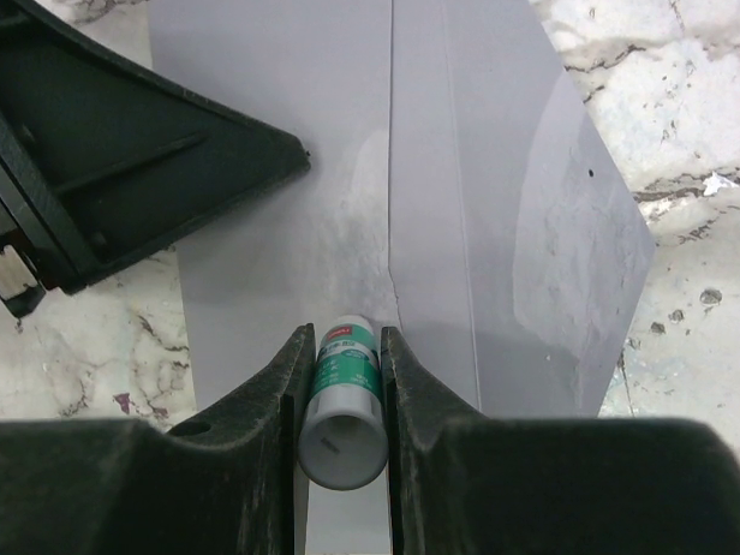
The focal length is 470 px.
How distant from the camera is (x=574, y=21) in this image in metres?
0.157

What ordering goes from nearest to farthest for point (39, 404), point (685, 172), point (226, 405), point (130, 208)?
point (226, 405) → point (130, 208) → point (685, 172) → point (39, 404)

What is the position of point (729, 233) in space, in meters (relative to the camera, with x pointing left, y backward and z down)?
(-0.120, -0.154, -0.015)

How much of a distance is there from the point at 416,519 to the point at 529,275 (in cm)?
12.2

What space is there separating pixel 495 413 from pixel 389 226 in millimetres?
79

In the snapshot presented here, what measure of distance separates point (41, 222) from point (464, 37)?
14.1 centimetres

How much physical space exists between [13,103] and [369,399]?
117 millimetres

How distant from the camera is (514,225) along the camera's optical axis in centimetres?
16.5

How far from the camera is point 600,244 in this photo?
16.1cm

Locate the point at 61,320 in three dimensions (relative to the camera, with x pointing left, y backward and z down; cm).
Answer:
(13.0, -19.7, 1.8)

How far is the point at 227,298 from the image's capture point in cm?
18.4

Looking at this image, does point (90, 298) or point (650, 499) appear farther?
point (90, 298)

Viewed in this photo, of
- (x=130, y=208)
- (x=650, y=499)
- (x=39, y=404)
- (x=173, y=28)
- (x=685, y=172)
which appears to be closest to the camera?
(x=650, y=499)

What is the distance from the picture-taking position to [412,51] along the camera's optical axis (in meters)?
0.166

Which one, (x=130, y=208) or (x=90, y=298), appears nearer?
(x=130, y=208)

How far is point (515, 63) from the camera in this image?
161 mm

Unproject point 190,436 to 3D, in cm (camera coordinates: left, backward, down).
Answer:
(2.6, -6.8, 2.3)

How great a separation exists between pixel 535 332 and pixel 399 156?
0.079 m

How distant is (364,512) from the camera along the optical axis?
0.182 metres

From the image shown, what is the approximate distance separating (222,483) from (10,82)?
0.401ft

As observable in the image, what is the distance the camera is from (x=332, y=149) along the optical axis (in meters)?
0.173

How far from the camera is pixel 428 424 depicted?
0.075 m

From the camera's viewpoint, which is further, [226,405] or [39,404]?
[39,404]
